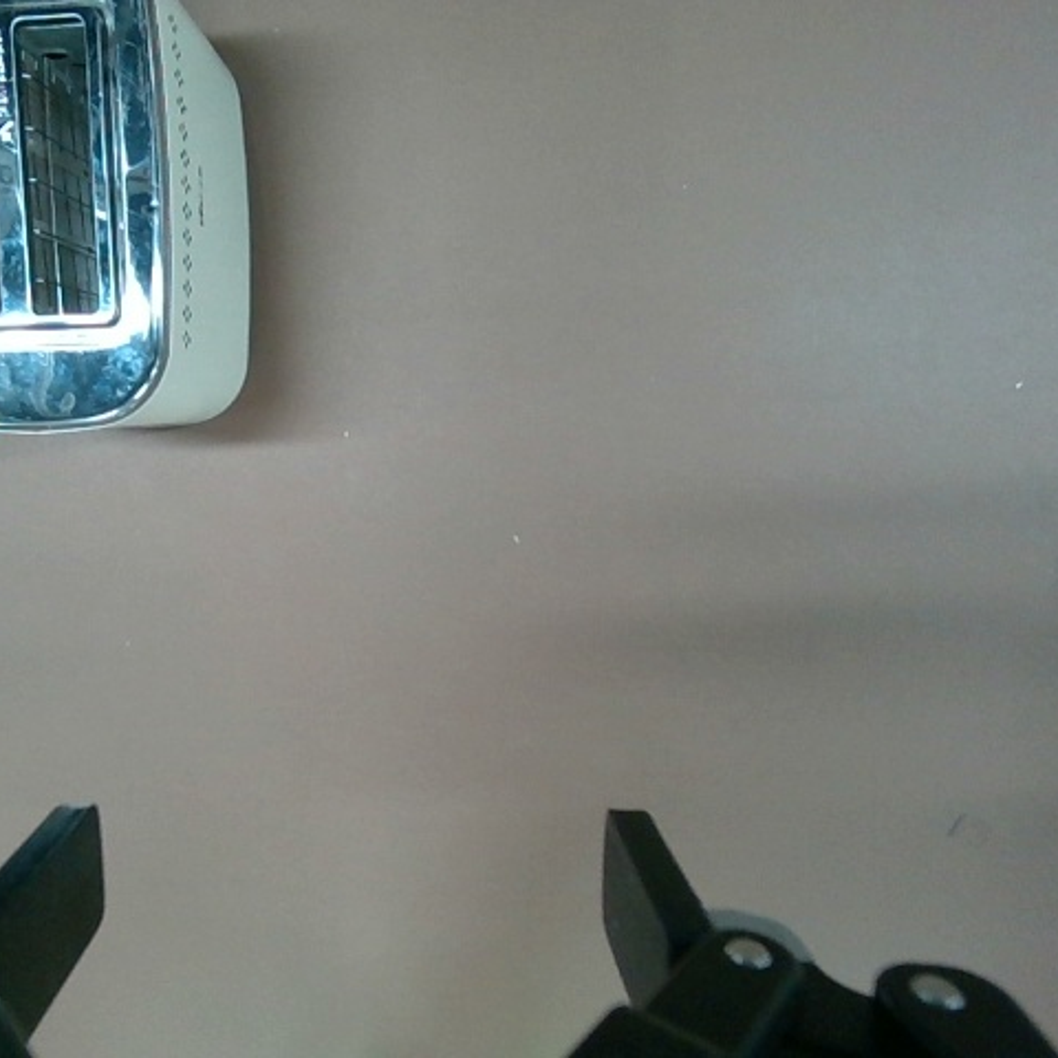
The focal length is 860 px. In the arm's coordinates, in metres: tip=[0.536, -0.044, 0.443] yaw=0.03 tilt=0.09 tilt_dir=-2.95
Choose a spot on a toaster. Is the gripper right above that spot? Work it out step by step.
Toaster: pixel (58, 159)
Where the gripper would land: (450, 561)
Offset right in the picture ~ -0.201 m
Offset up in the picture ~ 0.239 m
Picture right, in the arm's axes = (cos(yaw), sin(yaw)) = (cos(0.03), sin(0.03)) = (1.000, 0.030)
Picture up, in the arm's axes = (-sin(yaw), cos(yaw)) = (-0.030, 1.000)
Move = offset right * picture right + offset up * picture up = -0.201 * (1.000, 0.030) + 0.239 * (-0.030, 1.000) = (-0.208, 0.233) m
New position = tip + move = (0.536, -0.044) + (-0.208, 0.233) = (0.328, 0.189) m
Length of the move = sqrt((-0.208)**2 + 0.233**2) = 0.312 m
Lined up (within 0.02 m)? 0.312 >= 0.02, so no
